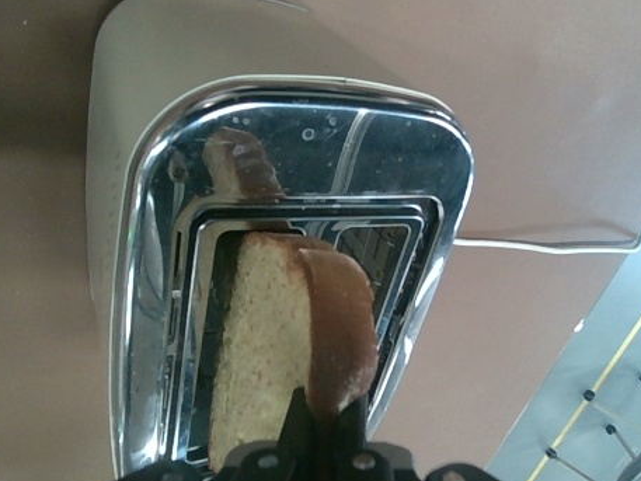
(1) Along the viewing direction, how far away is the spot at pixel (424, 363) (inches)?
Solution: 25.5
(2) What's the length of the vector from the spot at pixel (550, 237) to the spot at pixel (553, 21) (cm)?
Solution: 25.8
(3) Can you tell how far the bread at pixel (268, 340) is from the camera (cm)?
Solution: 19.2
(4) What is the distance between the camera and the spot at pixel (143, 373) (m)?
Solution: 0.237
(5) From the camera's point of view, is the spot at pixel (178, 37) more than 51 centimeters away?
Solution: No.
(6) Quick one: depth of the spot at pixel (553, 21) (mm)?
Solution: 438
